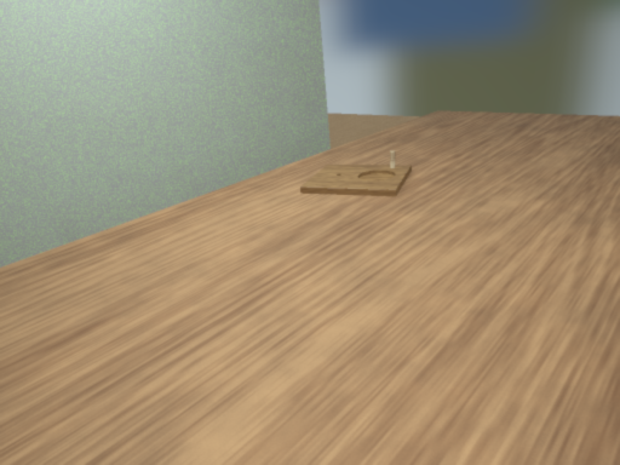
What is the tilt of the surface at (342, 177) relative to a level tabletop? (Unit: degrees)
0
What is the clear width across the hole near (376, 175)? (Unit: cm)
4.9
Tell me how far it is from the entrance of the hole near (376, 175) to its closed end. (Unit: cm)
0.5
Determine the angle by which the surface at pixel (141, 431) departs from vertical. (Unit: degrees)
90
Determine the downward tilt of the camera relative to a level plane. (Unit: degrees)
23
